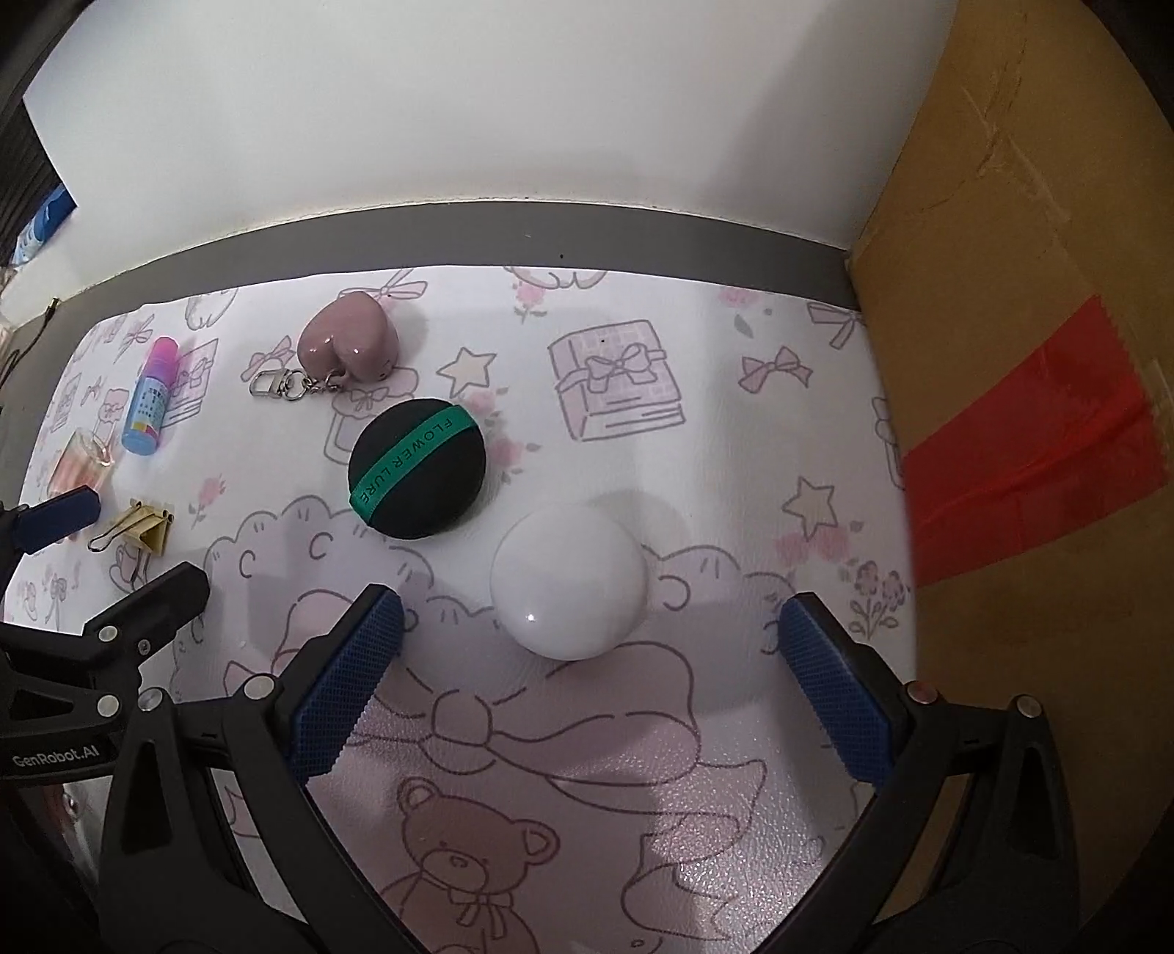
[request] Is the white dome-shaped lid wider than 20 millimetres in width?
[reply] yes
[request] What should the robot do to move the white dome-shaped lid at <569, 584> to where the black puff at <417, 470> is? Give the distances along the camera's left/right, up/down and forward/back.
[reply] left 44 millimetres, up 25 millimetres and forward 24 millimetres
